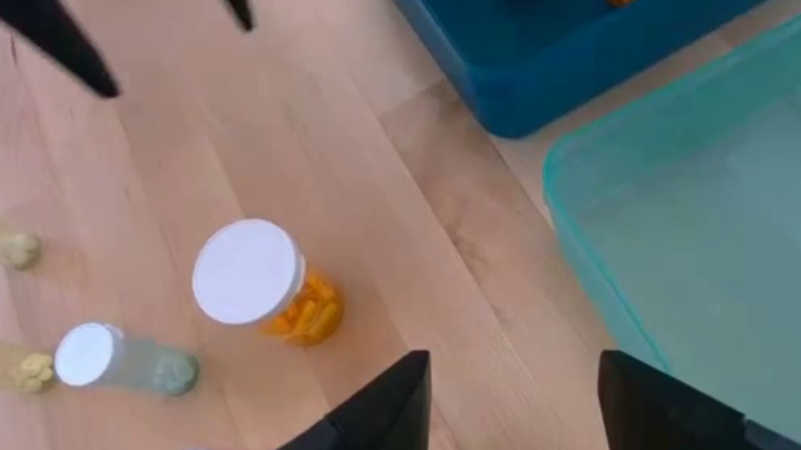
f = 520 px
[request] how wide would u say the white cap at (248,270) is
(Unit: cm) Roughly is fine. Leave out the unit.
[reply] 5
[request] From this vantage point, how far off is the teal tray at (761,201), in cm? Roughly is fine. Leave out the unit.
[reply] 25
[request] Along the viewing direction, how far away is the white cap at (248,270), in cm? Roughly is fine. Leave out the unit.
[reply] 20
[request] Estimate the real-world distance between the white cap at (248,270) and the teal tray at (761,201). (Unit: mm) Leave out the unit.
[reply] 236
